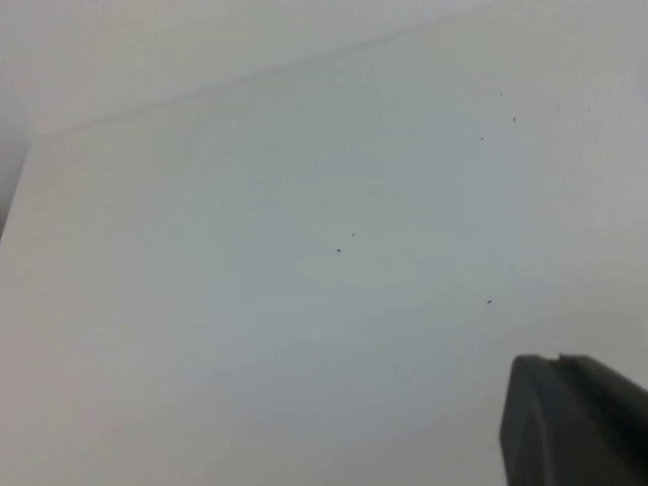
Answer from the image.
Looking at point (175, 143) and point (190, 254), the one further back is point (175, 143).
The distance between the lens and point (560, 210) is 35.7 cm.
Of the pair point (101, 260) and point (359, 19), the one farther out is point (359, 19).
Point (321, 405) sits 29.5 cm from the camera.
The direct distance between point (321, 405) and point (359, 19) works out to 40.1 cm.
Going straight from point (404, 408) to point (190, 254) covers 19.0 cm.
